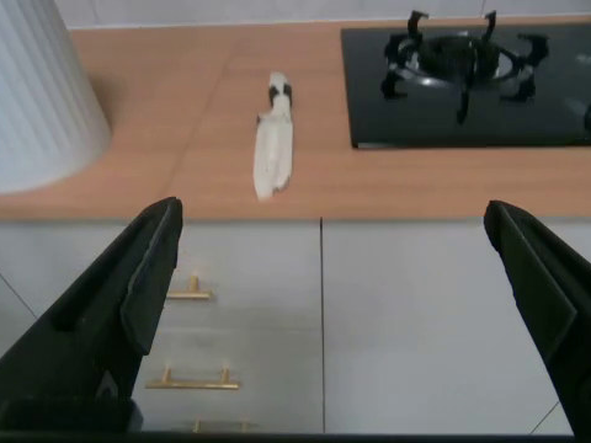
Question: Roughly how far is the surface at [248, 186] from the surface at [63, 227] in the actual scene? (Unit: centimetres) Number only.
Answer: 20.3

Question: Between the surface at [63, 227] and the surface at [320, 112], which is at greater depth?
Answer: surface at [320, 112]

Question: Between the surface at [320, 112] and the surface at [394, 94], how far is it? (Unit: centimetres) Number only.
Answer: 10.3

